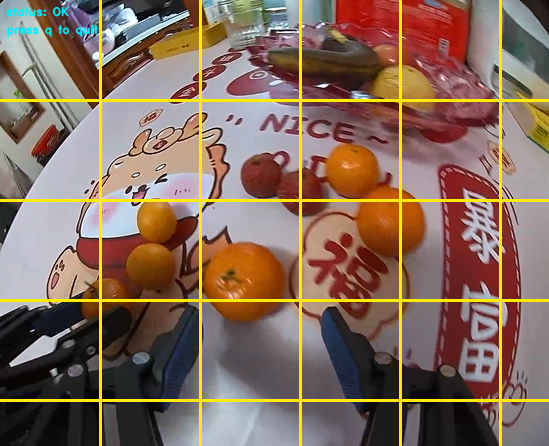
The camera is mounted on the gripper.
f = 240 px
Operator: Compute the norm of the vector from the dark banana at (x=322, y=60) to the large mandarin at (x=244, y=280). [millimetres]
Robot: The direct distance between the dark banana at (x=322, y=60) and the large mandarin at (x=244, y=280) works out to 163 millimetres.
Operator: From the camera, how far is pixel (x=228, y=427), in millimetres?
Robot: Relative to the camera, pixel (x=228, y=427) sits at a depth of 102 millimetres.
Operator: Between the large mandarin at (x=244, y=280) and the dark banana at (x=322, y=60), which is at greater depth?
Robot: Out of the large mandarin at (x=244, y=280) and the dark banana at (x=322, y=60), the one further from the camera is the dark banana.
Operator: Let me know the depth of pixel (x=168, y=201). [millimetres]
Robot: Relative to the camera, pixel (x=168, y=201) sits at a depth of 194 millimetres.
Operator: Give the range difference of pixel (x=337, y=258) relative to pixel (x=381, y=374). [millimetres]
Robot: The depth offset of pixel (x=337, y=258) relative to pixel (x=381, y=374) is 90 millimetres.
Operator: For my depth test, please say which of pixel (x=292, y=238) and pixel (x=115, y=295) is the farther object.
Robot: Of pixel (x=292, y=238) and pixel (x=115, y=295), the one farther from the camera is pixel (x=292, y=238).
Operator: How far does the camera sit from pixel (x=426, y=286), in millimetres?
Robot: The z-distance from the camera to pixel (x=426, y=286) is 133 millimetres.
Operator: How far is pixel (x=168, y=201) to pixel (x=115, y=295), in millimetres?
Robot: Straight-line distance, pixel (x=168, y=201) to pixel (x=115, y=295): 98 millimetres.
